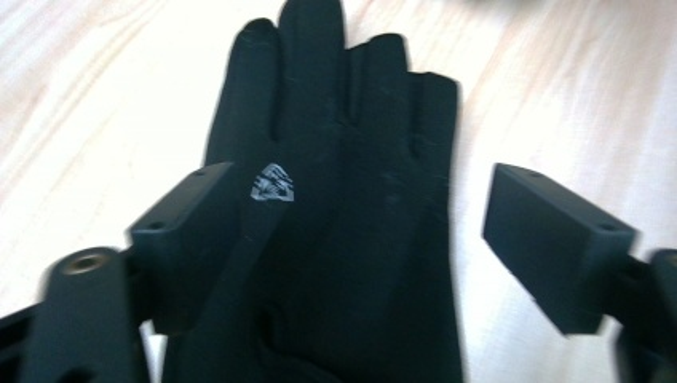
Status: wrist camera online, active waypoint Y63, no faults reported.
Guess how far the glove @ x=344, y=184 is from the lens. Approx. 14.6 cm.
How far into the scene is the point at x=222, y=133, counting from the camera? Approx. 16.2 cm.
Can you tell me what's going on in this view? A black glove with a small silvery-white mark on it is lying on a light surface with a wood-grain pattern. Dark gripper jaws come in from the left and right sides, and the left one overlaps the glove in the view.
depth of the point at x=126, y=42 Approx. 18.7 cm.
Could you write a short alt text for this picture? A black glove lies on a pale wood-grain surface between the two dark jaws of a gripper.
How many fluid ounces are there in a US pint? 16 US fluid ounces
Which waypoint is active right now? The active waypoint is Y63.
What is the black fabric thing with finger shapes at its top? A black glove
